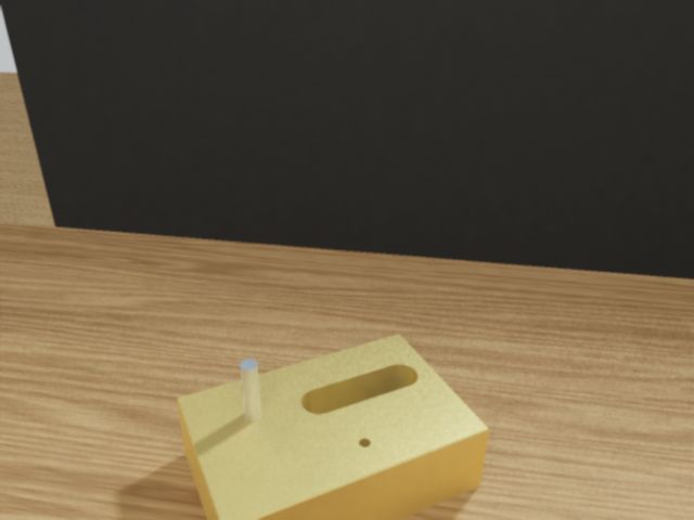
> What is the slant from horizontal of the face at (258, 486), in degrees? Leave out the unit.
0
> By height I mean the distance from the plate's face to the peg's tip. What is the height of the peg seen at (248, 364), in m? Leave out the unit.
0.03
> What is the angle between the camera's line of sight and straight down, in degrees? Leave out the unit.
61
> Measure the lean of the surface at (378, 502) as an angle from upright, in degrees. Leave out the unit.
0
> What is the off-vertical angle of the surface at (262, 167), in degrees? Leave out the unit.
0
